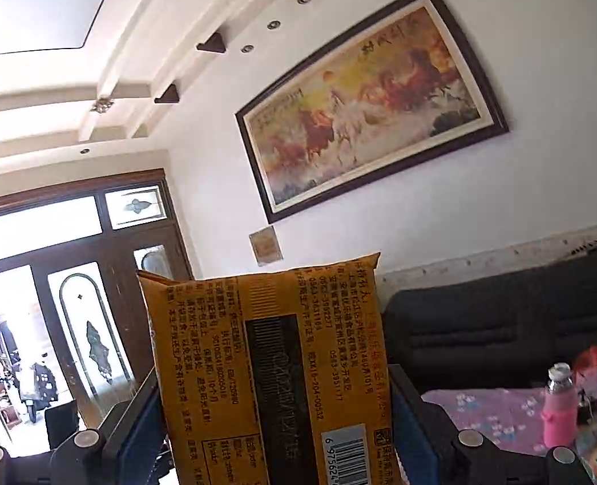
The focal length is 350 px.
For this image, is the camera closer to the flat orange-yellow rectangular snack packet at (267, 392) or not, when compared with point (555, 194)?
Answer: yes
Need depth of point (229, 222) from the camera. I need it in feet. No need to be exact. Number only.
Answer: 11
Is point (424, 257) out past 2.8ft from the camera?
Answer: yes
